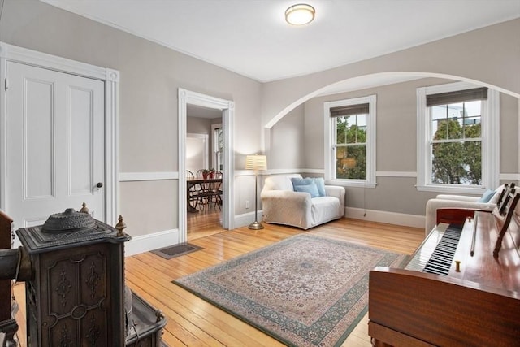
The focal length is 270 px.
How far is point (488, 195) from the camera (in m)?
3.44
